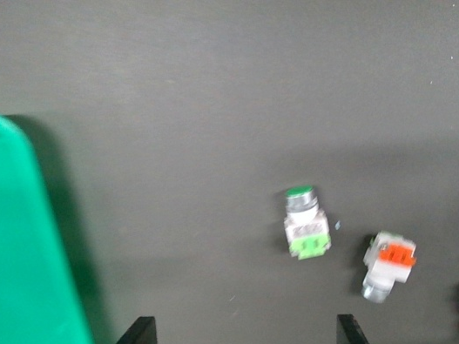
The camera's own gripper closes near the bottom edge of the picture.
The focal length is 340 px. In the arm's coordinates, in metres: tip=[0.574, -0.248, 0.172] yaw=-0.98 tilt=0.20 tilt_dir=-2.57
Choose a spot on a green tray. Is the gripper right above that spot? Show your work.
Green tray: at (38, 333)
Where the gripper would land: (259, 223)
Error right in the picture ≈ -0.251 m
Error up in the picture ≈ -0.126 m
Picture right, in the arm's axes = (cos(yaw), sin(yaw)) = (cos(-0.98), sin(-0.98)) = (0.557, -0.830)
Picture up, in the arm's axes = (-sin(yaw), cos(yaw)) = (0.830, 0.557)
Move = error right * picture right + error up * picture up = -0.251 * (0.557, -0.830) + (-0.126) * (0.830, 0.557) = (-0.244, 0.138) m
Goal = tip + move = (0.574, -0.248) + (-0.244, 0.138) = (0.330, -0.110) m
Length of the move = sqrt((-0.244)^2 + 0.138^2) = 0.280 m
Lined up (within 0.02 m)? 0.280 >= 0.02, so no
